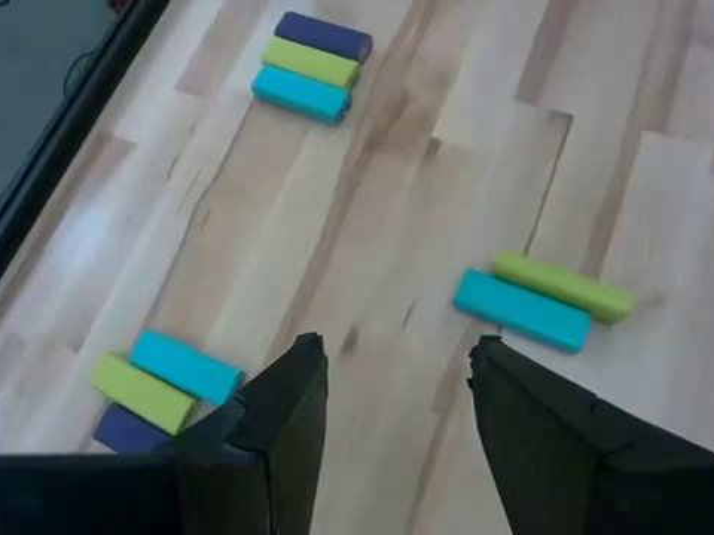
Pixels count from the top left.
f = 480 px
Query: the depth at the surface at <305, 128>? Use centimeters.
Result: The picture puts the surface at <305, 128> at a depth of 36.3 centimeters.
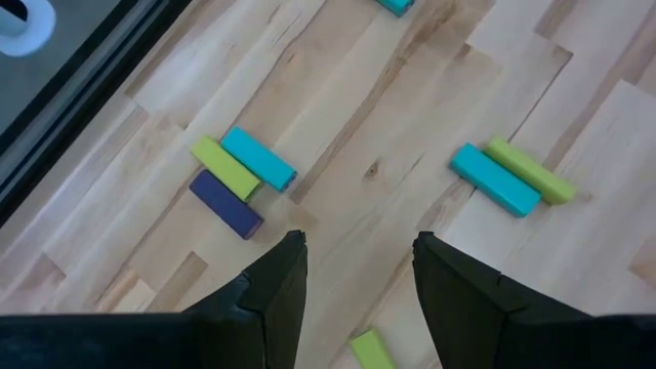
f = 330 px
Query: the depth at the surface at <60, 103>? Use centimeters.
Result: The picture puts the surface at <60, 103> at a depth of 34.5 centimeters.
